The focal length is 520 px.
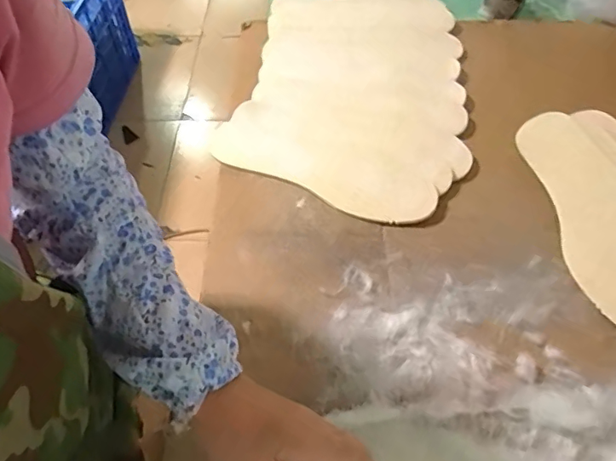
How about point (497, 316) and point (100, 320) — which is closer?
point (100, 320)

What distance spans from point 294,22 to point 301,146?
0.290m

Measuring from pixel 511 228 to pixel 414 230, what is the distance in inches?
4.08

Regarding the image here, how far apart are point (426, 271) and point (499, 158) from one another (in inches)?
7.50

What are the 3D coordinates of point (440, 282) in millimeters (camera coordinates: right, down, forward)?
(132, 51, 522)

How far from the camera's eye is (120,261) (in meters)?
0.342

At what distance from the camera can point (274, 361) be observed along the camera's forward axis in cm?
47.2

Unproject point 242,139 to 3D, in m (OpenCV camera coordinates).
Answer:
(-0.080, -0.112, 0.629)

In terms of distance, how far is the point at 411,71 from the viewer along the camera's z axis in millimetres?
706

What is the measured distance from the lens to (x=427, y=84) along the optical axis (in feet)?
2.256

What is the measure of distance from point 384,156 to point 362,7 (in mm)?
354

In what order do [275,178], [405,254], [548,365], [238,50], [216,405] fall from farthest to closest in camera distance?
[238,50], [275,178], [405,254], [548,365], [216,405]

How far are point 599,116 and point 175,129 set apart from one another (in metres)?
1.392

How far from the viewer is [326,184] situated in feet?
1.926

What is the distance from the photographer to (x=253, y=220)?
1.866 ft

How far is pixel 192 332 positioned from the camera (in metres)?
0.338

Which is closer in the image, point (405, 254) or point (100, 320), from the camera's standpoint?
point (100, 320)

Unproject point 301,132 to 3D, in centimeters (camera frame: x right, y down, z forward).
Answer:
(-0.8, -12.1, 62.6)

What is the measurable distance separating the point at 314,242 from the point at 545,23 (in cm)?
57.0

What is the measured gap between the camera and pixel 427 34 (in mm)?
764

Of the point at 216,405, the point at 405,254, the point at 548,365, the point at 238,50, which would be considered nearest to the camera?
the point at 216,405

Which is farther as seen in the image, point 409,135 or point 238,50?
point 238,50

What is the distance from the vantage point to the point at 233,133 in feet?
2.076
